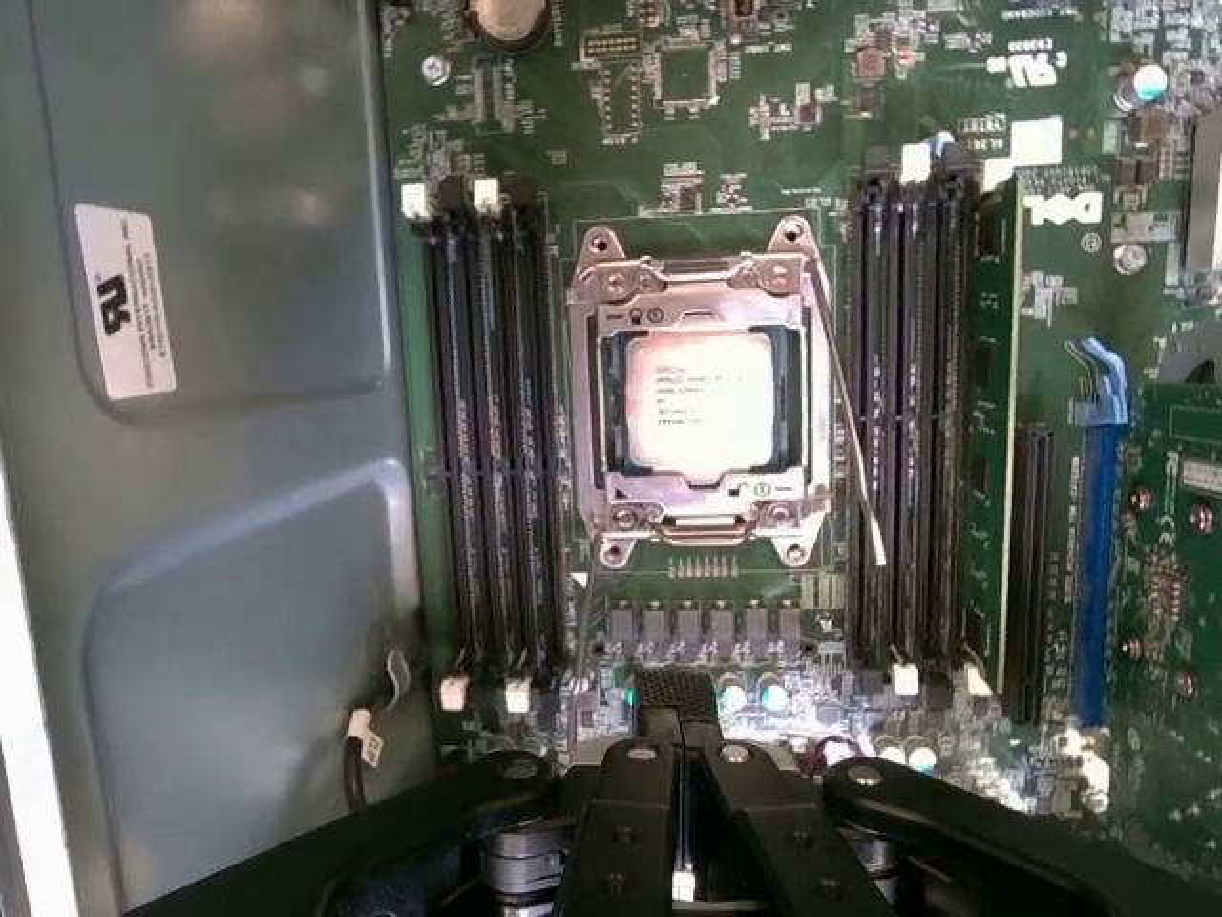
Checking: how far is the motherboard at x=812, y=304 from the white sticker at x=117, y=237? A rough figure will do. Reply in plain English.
The vector from the motherboard at x=812, y=304 to the white sticker at x=117, y=237 has a length of 17 cm.

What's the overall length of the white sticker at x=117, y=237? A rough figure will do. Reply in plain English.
Taking its longest dimension, the white sticker at x=117, y=237 measures about 3 cm.

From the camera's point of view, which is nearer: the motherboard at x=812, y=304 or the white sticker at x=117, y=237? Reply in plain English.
Looking at the motherboard at x=812, y=304 and the white sticker at x=117, y=237, what sits nearer the lens is the white sticker.

